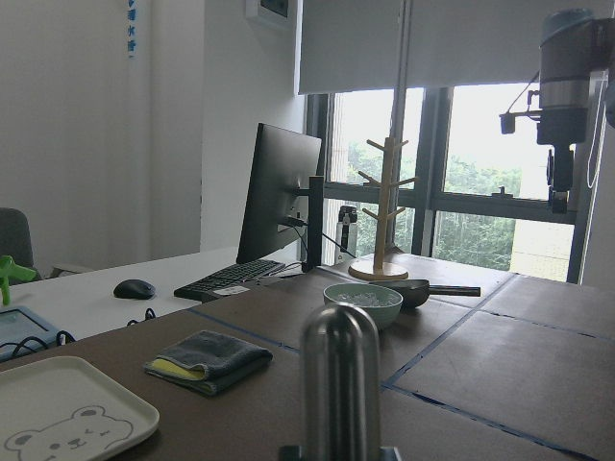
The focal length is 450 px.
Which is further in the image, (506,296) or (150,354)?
(506,296)

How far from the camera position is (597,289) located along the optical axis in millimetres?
1079

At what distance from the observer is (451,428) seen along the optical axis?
1.575 ft

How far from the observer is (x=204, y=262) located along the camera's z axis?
157.9 centimetres

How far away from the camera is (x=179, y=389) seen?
1.748 ft

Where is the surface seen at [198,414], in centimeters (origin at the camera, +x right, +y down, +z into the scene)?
(-11.8, 19.6, 48.2)

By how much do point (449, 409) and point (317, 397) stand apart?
18.15 inches

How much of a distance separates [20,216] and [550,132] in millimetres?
1906

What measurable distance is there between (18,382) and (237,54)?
229.8 centimetres

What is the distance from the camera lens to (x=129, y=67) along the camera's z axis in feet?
8.024

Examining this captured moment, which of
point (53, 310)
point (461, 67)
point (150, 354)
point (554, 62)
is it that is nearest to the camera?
point (150, 354)

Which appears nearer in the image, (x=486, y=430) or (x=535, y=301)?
(x=486, y=430)

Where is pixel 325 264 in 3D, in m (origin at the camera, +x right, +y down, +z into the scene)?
(0.048, 0.088, 1.247)

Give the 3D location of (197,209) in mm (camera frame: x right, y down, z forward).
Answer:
(-600, -127, 2427)

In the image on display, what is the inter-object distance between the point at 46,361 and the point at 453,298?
746 millimetres

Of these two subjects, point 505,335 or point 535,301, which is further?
point 535,301

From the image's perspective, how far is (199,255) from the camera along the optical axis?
1.676 meters

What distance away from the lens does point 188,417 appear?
475 millimetres

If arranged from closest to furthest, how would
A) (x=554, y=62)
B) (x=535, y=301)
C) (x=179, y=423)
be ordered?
(x=179, y=423), (x=554, y=62), (x=535, y=301)

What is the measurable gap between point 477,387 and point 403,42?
1.074 meters

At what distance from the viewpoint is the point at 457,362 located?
0.643m

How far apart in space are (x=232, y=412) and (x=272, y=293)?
1.445 ft

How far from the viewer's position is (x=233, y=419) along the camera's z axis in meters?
0.477
